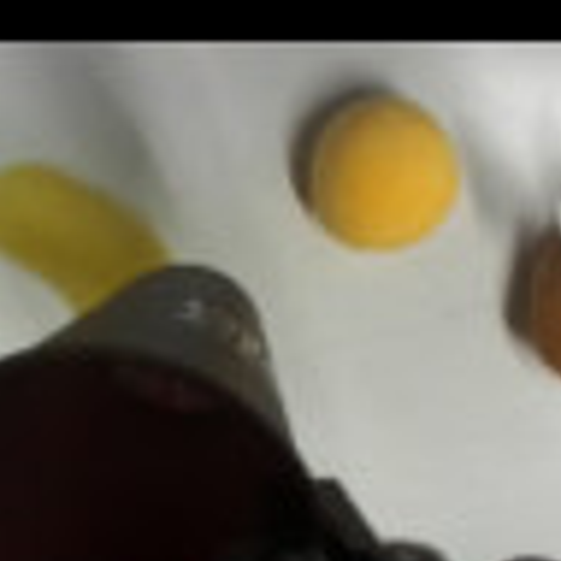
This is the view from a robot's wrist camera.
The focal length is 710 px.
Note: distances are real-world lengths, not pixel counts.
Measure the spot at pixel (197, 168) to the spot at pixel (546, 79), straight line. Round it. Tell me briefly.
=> It's about 0.17 meters.
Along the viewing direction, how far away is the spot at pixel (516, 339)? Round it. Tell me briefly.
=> Somewhere near 0.43 meters.
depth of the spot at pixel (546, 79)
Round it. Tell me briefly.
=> Depth: 0.39 meters.
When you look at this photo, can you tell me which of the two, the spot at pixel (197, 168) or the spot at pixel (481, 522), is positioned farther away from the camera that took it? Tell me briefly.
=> the spot at pixel (481, 522)
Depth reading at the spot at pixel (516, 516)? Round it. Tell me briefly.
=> Maybe 0.46 meters.
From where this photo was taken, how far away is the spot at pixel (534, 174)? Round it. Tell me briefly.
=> Estimated at 0.40 meters.
